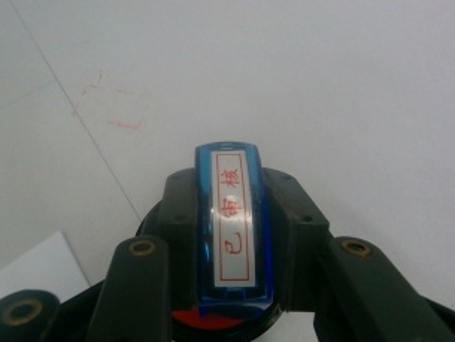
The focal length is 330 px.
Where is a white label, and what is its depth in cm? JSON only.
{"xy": [233, 233], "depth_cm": 8.6}
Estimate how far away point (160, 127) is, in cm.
18.1
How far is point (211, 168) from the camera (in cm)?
9.6
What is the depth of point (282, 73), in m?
0.190
